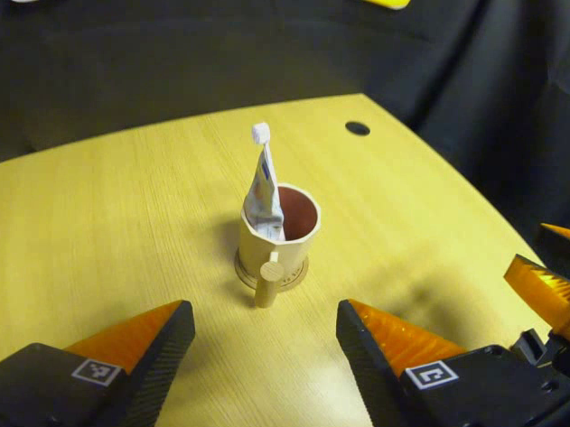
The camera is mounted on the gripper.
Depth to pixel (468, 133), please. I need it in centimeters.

68.5 centimeters

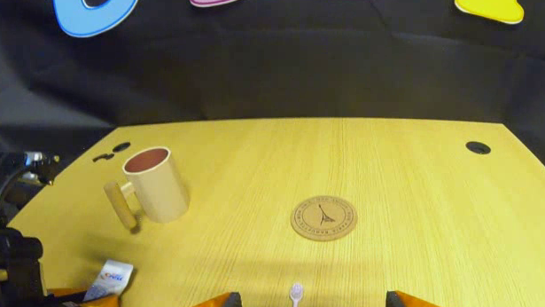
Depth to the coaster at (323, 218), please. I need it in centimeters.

36.8 centimeters

